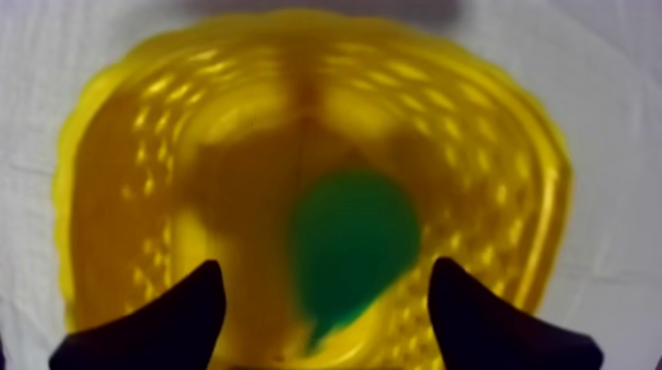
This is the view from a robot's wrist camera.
**Question:** between the spot at pixel 652,43 and the spot at pixel 50,257 which is further from camera
**Answer:** spot at pixel 652,43

**Question:** between the spot at pixel 554,48 and the spot at pixel 617,267 which is further from camera
**Answer:** spot at pixel 617,267

**Question:** between the spot at pixel 247,158 and the spot at pixel 607,35 which is further from camera
**Answer:** spot at pixel 607,35

**Question:** If I drew a straight line from the spot at pixel 238,28 to the spot at pixel 554,48, how long would it be, in cm? Number only.
**Answer:** 20.4

**Question:** Please tell me the depth of the spot at pixel 238,28 as seen from the camera. (Unit: cm) Number only.
**Answer:** 17.9

**Question:** The spot at pixel 247,158 is how far from the spot at pixel 617,267, in cm? Number only.
**Answer:** 33.7

